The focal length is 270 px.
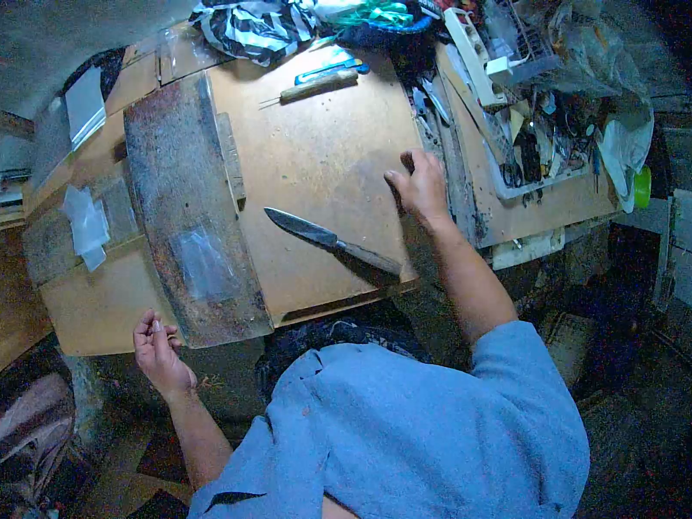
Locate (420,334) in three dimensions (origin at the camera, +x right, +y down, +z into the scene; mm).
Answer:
(126, 124, 419)

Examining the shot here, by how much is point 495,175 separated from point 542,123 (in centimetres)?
24.3

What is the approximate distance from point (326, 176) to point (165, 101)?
320mm

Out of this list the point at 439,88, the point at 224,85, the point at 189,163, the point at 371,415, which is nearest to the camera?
the point at 371,415

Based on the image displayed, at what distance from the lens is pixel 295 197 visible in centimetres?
44.2

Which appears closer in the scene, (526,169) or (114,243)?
(114,243)

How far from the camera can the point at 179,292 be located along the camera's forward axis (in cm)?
39.3

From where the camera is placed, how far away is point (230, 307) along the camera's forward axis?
0.42 meters

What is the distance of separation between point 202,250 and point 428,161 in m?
0.39

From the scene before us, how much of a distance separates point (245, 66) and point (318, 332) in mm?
525

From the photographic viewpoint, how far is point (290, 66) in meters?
0.39

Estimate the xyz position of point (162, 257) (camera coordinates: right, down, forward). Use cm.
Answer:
(-30.9, -0.4, 37.5)

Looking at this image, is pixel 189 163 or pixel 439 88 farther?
pixel 439 88

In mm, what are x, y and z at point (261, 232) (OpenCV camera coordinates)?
(-146, -47, 444)

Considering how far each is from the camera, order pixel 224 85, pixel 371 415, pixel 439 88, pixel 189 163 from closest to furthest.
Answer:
pixel 371 415 < pixel 189 163 < pixel 224 85 < pixel 439 88

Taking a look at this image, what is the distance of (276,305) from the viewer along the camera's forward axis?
47.1 centimetres

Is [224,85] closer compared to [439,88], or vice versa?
[224,85]

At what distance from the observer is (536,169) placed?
474 millimetres

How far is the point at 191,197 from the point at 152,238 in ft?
0.34

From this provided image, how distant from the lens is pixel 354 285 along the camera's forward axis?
484 millimetres

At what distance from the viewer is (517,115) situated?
444mm

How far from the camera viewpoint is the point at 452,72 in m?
0.41

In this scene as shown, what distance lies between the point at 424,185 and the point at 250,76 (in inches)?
14.64
